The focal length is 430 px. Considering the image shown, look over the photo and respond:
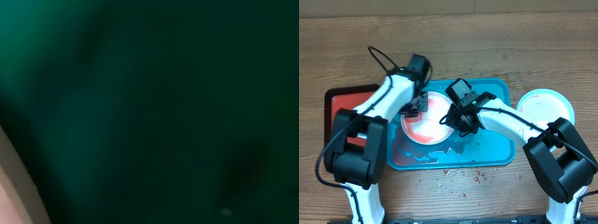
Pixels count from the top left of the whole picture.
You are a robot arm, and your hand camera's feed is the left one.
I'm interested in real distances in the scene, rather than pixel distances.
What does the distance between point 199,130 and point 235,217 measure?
0.059 feet

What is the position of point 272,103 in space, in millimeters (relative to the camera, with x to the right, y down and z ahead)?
(20, -1, 77)

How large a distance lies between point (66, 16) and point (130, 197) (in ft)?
0.120

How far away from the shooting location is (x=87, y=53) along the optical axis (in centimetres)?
7.9

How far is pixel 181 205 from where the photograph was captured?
84mm

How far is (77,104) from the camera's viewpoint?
8.2cm

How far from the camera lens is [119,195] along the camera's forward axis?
0.279ft

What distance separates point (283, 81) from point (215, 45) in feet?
0.041

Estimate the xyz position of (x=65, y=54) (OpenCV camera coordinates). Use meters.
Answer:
(-0.016, -0.011, 0.080)

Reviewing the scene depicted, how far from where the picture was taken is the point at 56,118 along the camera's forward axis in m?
0.083

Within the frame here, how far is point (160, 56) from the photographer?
78mm

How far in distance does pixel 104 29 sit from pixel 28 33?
0.015 meters

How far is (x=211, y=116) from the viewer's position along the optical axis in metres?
0.079

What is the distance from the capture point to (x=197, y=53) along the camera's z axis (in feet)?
0.252
